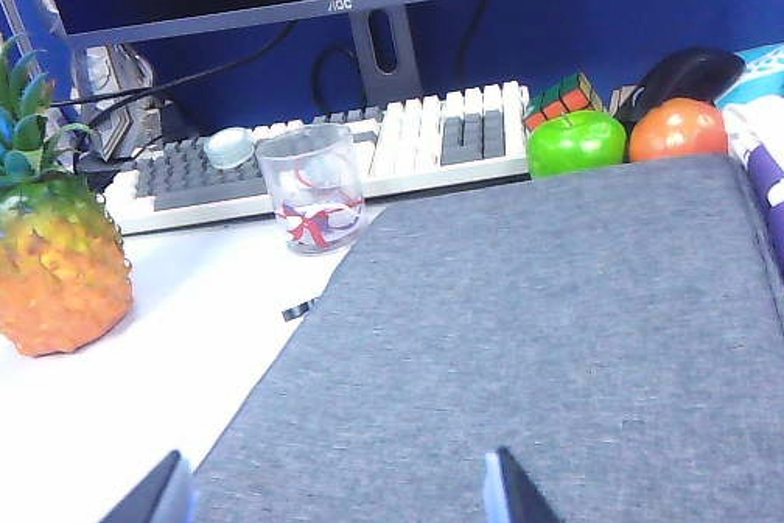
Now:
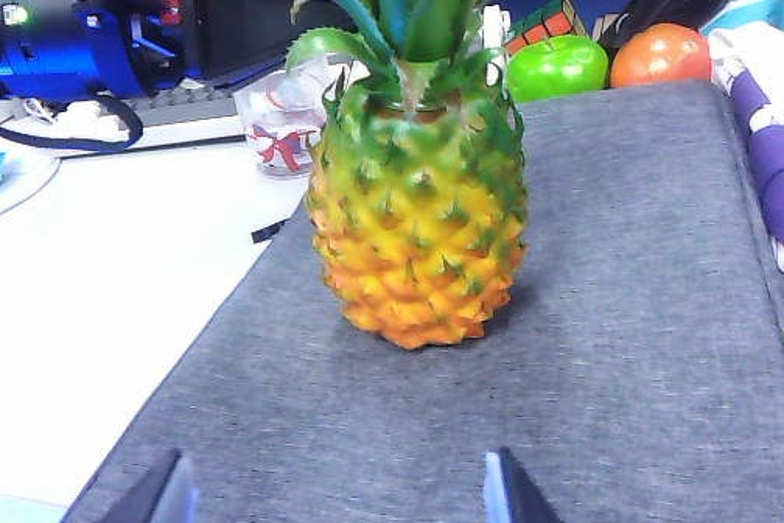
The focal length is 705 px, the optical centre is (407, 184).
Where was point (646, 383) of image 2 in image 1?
[676, 462]
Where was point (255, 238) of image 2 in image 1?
[286, 317]
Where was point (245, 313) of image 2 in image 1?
[278, 397]
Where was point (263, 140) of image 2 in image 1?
[292, 219]
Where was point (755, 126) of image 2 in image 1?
[773, 200]
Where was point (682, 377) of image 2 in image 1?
[712, 455]
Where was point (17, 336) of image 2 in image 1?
[56, 419]
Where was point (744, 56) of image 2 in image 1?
[758, 130]
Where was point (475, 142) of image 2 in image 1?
moved
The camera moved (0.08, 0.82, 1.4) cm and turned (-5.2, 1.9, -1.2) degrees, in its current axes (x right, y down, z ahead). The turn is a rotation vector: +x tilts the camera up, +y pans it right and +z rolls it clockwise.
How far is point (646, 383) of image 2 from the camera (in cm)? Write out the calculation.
Match in image 1: (676, 462)
Lens distortion: small
Corrected for the turn = (676, 462) rotated by (5.2, -1.9, 1.2) degrees = (637, 393)
Disparity in y = 393 − 383 = 10 px
Pixels from centre = 393 − 184 = 209 px
Depth = (focal length × move down − pixels from centre × move ahead) / disparity = (705 × 0.82 − 209 × 1.4) / 10 = (578.1 − 292.6) / 10 = 285.5 / 10 = 28.6 cm
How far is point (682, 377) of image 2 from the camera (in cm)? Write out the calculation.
Match in image 1: (712, 455)
Lens distortion: small
Corrected for the turn = (712, 455) rotated by (5.2, -1.9, 1.2) degrees = (671, 387)
Disparity in x = 671 − 682 = -11 px
Pixels from centre = 671 − 407 = 264 px
Depth = (focal length × move right − pixels from centre × move ahead) / disparity = (705 × 0.08 − 264 × 1.4) / (-11) = (56.4 − 369.6) / (-11) = -313.2 / (-11) = 28.5 cm
